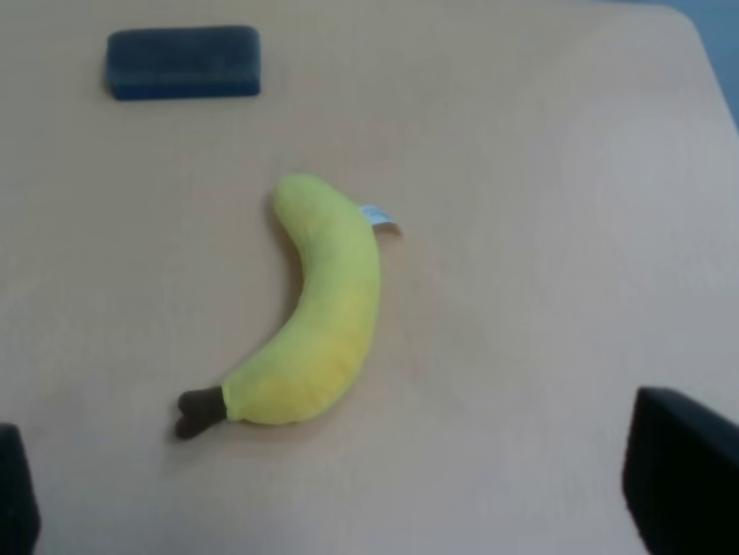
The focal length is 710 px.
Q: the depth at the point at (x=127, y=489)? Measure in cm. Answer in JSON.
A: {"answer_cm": 36.2}
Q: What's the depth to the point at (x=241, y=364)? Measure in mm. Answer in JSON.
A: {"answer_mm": 405}
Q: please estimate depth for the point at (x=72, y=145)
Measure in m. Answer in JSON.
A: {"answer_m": 0.492}
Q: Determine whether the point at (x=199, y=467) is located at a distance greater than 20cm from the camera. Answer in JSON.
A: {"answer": true}
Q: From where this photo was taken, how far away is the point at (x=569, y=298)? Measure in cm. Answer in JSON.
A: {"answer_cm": 44.5}
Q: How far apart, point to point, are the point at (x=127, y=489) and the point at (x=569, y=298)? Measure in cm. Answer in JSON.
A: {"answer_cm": 27.7}
